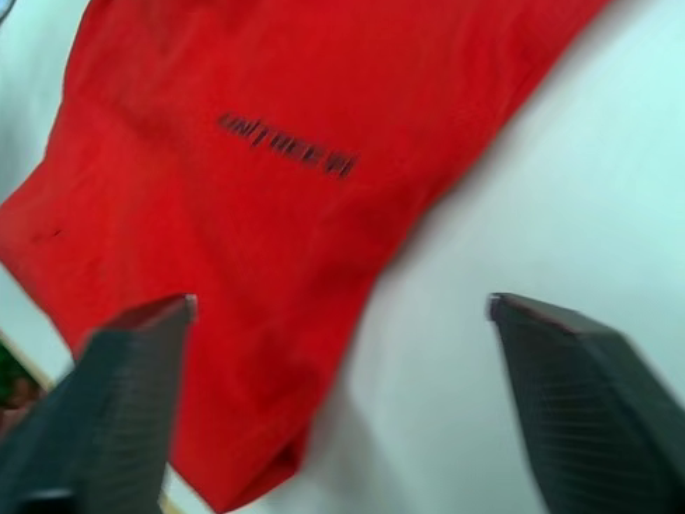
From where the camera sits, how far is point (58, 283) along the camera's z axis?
9.16 inches

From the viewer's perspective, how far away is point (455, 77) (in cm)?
12.9

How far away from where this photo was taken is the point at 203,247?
0.183 meters

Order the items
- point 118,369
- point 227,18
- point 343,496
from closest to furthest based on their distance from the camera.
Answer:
1. point 118,369
2. point 343,496
3. point 227,18

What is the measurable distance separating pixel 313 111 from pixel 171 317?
99 mm

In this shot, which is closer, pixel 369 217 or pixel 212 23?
pixel 369 217

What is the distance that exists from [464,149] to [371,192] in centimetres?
2.4

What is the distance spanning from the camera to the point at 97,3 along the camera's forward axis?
303 millimetres

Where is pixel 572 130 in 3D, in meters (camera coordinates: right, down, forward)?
(0.050, -0.027, 0.121)

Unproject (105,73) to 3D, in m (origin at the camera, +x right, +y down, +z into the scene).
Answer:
(-0.119, -0.092, 0.269)

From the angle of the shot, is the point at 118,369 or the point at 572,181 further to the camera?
the point at 572,181

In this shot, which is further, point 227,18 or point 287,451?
point 227,18

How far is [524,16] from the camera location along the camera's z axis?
0.121 metres

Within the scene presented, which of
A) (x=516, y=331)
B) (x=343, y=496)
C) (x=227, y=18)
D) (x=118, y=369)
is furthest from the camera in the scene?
(x=227, y=18)

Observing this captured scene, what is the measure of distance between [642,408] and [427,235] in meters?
0.077

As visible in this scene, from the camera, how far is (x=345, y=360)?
0.142m

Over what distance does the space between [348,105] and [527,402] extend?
0.100m

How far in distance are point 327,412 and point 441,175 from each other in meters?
0.067

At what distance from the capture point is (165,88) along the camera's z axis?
0.234 meters

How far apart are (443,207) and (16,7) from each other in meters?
0.470

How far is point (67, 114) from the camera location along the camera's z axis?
279 millimetres

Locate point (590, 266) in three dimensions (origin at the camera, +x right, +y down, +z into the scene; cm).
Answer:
(5.0, 0.2, 11.3)

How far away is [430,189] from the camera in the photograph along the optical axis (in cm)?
12.8
